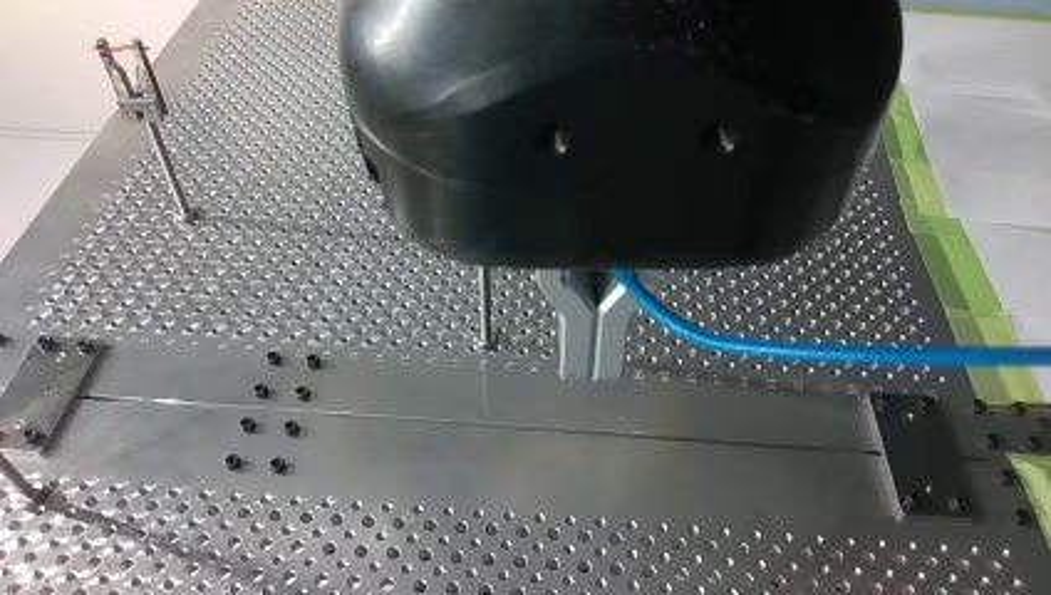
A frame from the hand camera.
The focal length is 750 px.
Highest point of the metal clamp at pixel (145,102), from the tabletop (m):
0.159
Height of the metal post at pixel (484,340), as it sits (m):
0.068
